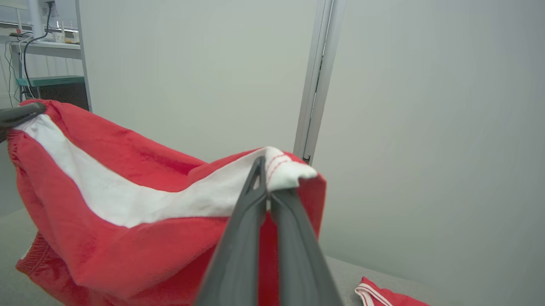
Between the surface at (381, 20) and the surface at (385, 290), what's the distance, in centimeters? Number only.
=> 59.4
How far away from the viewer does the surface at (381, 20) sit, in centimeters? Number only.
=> 50.3
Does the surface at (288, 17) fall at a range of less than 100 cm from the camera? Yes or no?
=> yes
